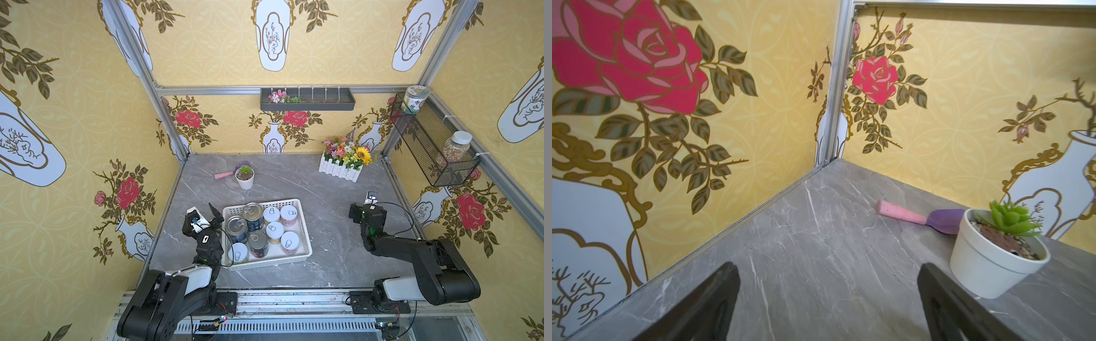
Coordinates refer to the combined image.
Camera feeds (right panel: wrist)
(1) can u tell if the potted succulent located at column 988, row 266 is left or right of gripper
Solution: The answer is right.
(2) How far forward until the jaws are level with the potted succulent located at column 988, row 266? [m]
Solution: Around 0.10 m forward.
